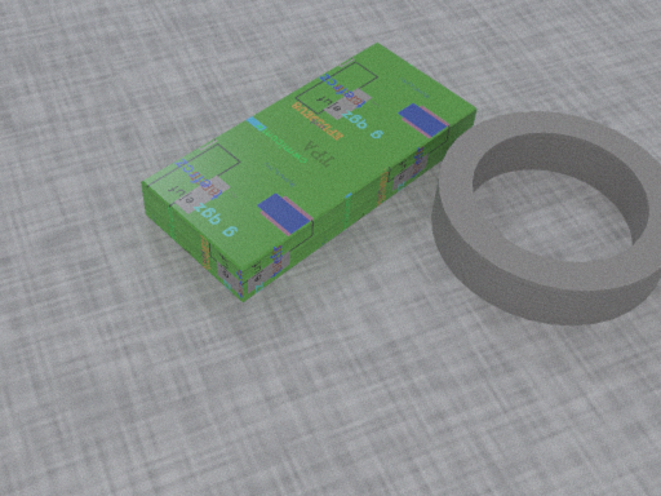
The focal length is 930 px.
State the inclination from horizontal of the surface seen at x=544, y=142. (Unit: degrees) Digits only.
90
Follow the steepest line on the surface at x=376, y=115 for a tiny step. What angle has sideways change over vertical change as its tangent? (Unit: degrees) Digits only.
90
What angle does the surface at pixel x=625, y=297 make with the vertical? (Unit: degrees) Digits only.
0
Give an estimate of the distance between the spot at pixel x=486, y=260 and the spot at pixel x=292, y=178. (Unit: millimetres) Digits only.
90
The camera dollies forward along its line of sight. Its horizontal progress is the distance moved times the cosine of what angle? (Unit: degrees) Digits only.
50
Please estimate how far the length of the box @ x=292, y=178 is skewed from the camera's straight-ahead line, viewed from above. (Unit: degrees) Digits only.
42
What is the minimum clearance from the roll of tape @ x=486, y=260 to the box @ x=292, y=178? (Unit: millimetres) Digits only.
8
